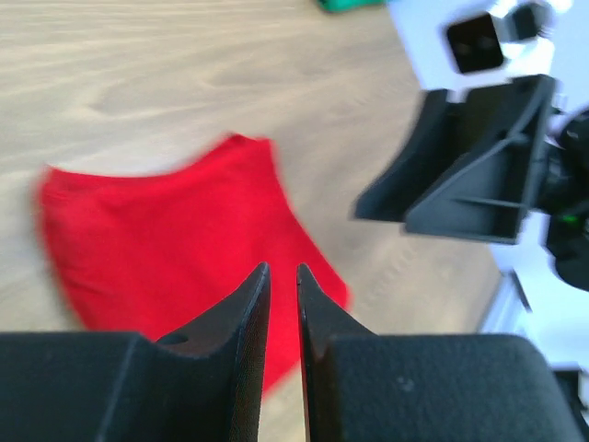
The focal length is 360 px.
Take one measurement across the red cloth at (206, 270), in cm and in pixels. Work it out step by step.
Real span ~ 21.8 cm
Edges: (66, 296), (318, 250)
Apparent span = sqrt((318 - 66)**2 + (296 - 250)**2) = 256 px
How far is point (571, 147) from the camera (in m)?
0.256
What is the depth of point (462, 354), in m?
0.032
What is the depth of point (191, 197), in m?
0.292
